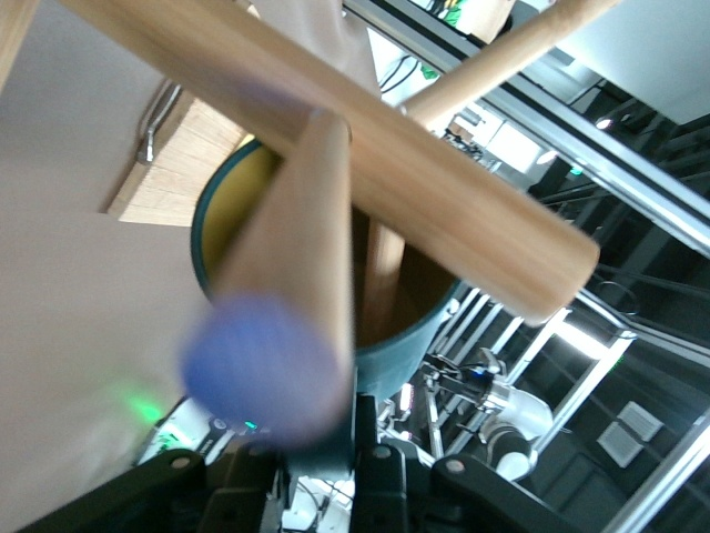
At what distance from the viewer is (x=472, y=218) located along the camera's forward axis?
0.307 ft

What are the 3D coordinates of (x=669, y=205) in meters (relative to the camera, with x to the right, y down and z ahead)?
(0.379, -0.079, 0.519)

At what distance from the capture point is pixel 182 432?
113.7 centimetres

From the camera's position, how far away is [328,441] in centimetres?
11.0

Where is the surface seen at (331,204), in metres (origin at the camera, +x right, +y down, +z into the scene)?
(-0.005, -0.013, 0.085)

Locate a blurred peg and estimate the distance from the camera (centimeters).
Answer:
(283, 322), 7.9 centimeters

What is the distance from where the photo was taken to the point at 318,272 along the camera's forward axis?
80 millimetres

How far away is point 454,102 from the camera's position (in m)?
0.140

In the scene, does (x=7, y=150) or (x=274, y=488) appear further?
(x=7, y=150)

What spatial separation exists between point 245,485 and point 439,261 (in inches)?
2.74

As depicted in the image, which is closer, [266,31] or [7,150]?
[266,31]

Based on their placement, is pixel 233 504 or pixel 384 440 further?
pixel 384 440

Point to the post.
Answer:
(444, 188)

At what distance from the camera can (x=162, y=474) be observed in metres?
0.106

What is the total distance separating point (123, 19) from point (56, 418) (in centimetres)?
64.5

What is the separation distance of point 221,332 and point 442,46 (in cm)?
54.4

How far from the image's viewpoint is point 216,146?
488mm

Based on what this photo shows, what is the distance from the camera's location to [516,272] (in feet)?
0.309
